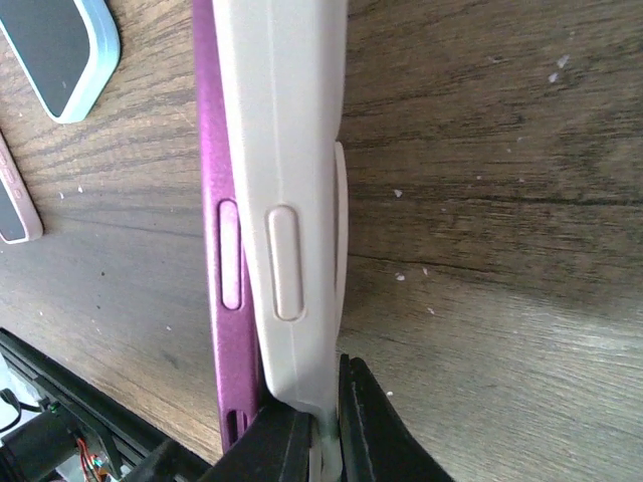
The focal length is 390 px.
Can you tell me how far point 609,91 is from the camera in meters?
0.078

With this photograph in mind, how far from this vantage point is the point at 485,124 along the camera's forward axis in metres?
0.093

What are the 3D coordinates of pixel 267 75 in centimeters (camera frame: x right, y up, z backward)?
(-0.6, 1.8, -4.3)

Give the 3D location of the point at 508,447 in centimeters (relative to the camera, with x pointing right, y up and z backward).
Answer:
(5.9, -6.5, -12.2)

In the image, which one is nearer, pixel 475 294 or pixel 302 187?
pixel 302 187

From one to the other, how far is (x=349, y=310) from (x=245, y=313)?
0.085m

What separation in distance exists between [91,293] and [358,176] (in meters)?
0.261

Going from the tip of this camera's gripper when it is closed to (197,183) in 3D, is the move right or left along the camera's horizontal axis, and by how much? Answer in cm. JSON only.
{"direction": "left", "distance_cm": 5.4}

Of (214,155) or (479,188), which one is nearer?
(214,155)

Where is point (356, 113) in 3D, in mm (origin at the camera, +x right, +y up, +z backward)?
(10, 36, -112)

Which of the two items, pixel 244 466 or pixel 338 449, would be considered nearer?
pixel 244 466

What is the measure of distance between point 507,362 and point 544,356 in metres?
0.010

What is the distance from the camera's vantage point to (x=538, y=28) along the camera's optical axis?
0.081 metres

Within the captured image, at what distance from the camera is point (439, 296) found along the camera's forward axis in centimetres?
11.8

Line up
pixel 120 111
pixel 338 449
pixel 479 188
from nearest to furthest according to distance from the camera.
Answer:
pixel 338 449
pixel 479 188
pixel 120 111

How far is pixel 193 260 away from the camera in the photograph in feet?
0.631

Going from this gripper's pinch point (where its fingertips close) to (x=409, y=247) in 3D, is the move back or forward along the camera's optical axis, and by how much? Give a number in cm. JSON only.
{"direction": "forward", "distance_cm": 2.3}

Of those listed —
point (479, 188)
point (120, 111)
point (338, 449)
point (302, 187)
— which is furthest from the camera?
point (120, 111)

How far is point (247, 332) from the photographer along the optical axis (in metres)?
0.062

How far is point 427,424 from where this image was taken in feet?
0.455

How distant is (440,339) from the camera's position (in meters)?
0.123

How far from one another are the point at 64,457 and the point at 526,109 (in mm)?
563

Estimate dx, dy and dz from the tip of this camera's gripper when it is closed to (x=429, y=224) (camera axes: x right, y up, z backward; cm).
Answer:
(3.0, 3.9, -1.6)

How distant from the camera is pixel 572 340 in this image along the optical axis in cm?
9.9

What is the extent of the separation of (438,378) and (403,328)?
0.020 meters

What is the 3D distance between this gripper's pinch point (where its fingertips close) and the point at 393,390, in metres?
0.058

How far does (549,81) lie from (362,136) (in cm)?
4.8
